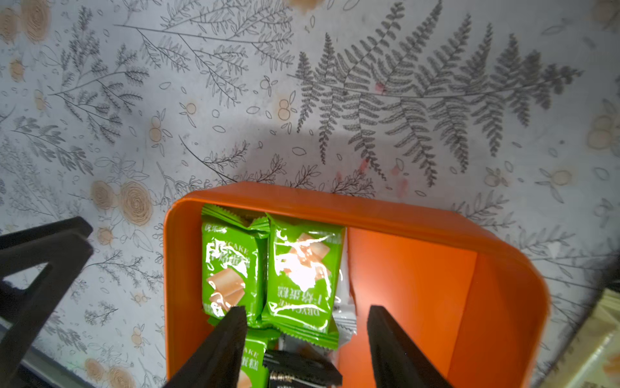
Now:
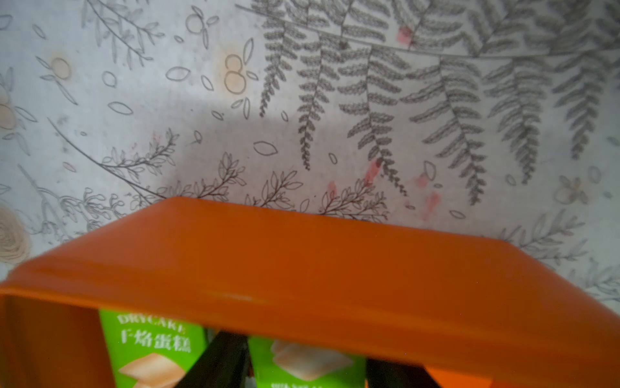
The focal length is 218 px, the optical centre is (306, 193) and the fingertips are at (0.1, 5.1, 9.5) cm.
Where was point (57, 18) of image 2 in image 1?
[194, 83]
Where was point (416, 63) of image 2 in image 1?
[387, 101]
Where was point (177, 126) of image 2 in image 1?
[249, 138]
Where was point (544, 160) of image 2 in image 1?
[473, 157]
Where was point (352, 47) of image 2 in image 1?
[350, 93]
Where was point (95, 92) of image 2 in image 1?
[206, 120]
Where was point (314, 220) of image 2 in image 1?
[327, 194]
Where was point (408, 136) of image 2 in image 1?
[385, 143]
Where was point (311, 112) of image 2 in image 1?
[326, 130]
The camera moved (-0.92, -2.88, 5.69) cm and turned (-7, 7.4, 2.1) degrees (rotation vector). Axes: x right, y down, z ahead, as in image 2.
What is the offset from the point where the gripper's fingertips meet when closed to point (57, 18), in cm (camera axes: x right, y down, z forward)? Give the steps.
In image 1: (194, 83)
Lens distortion: small
Without the rotation = (194, 83) rotated by (7, -7.4, -2.1) degrees = (140, 41)
Disparity in x = 140 - 57 = 83 px
Pixels from centre = 140 - 306 = -166 px
Depth = (focal length × move right - pixels from centre × move ahead) / disparity = (218 × (-0.92) - (-166) × 5.69) / 83 = (-200.56 - (-944.54)) / 83 = 743.98 / 83 = 9.0 cm
Right of the camera ≈ -10.3 cm
Down from the camera ≈ -6.7 cm
Offset = (right, down, depth) - fingertips = (-10.3, -6.7, 9.0) - (0.1, 5.1, 9.5) = (-10.4, -11.8, -0.5) cm
Between the fingers? no
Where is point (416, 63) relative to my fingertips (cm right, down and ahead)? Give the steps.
In image 1: (387, 101)
Lens distortion: small
Without the rotation = (387, 101) rotated by (7, -7.4, -2.1) degrees = (356, 70)
Disparity in x = 356 - 416 = -60 px
Pixels from centre = 356 - 306 = 50 px
Depth = (focal length × move right - pixels from centre × move ahead) / disparity = (218 × (-0.92) - 50 × 5.69) / (-60) = (-200.56 - 284.5) / (-60) = -485.06 / (-60) = 8.1 cm
Right of the camera ≈ 4.1 cm
Down from the camera ≈ -4.5 cm
Offset = (right, down, depth) - fingertips = (4.1, -4.5, 8.1) - (0.1, 5.1, 9.5) = (4.0, -9.6, -1.4) cm
Between the fingers? no
